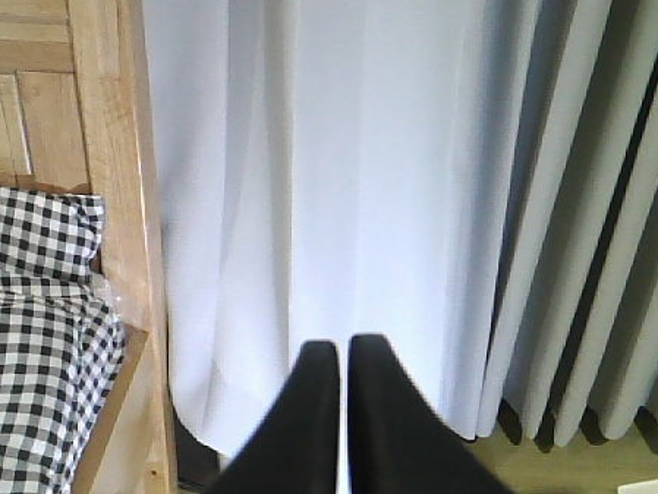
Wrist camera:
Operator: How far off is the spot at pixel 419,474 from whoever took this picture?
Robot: 0.079 m.
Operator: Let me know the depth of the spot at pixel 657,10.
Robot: 0.920 m.
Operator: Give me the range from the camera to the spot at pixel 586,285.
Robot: 1.179 m.
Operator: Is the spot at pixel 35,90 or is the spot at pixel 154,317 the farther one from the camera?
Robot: The spot at pixel 154,317.
